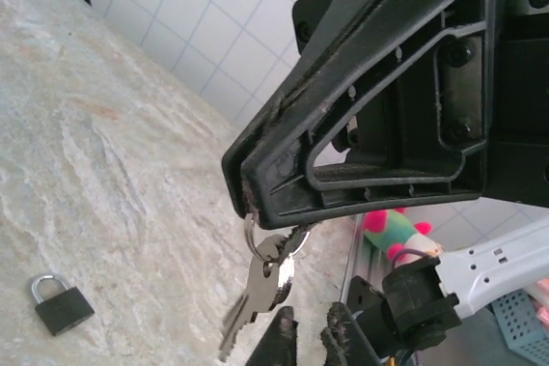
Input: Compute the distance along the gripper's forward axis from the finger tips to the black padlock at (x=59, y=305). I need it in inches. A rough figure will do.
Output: 6
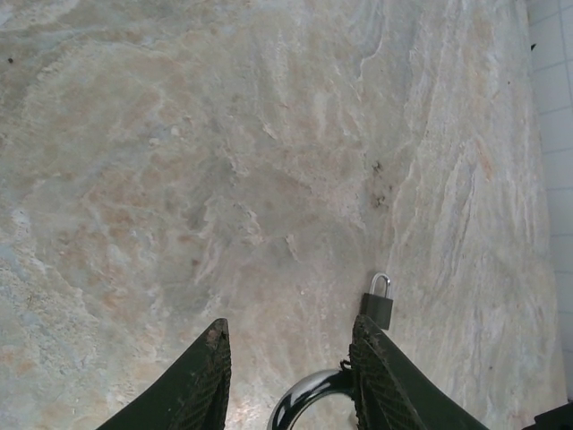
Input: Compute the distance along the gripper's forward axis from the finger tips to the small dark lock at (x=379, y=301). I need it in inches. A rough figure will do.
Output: 7
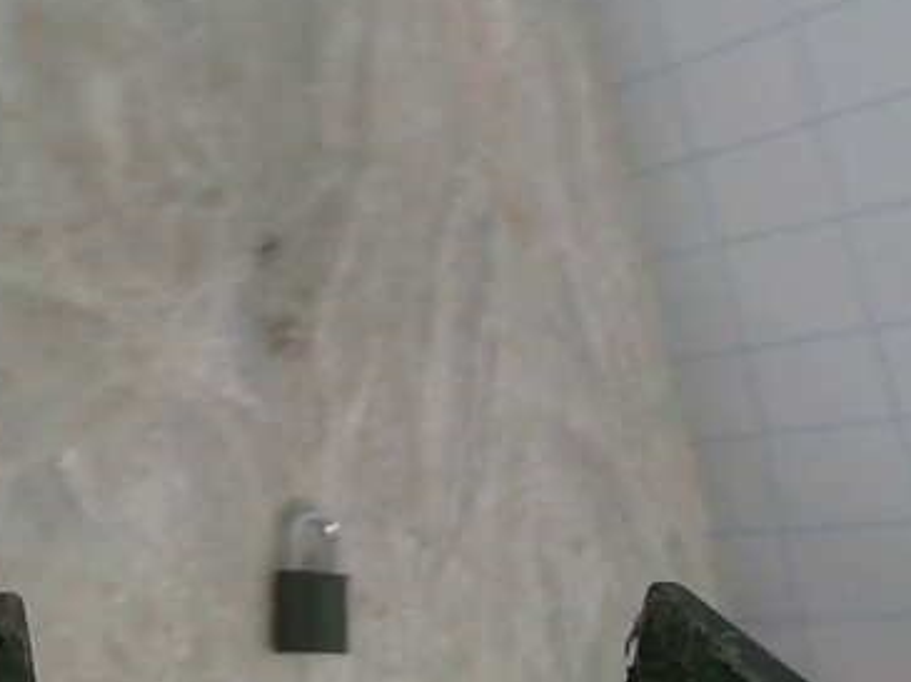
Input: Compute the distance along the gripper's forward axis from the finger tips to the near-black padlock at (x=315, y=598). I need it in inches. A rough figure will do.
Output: 7
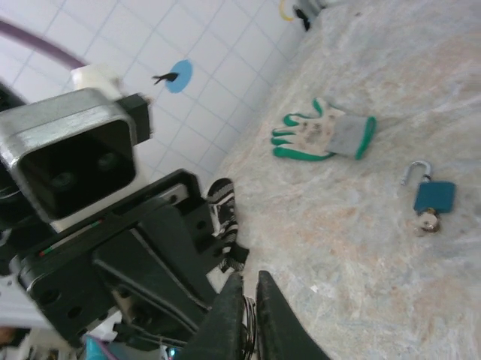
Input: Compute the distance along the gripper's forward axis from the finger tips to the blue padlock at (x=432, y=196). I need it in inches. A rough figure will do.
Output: 9
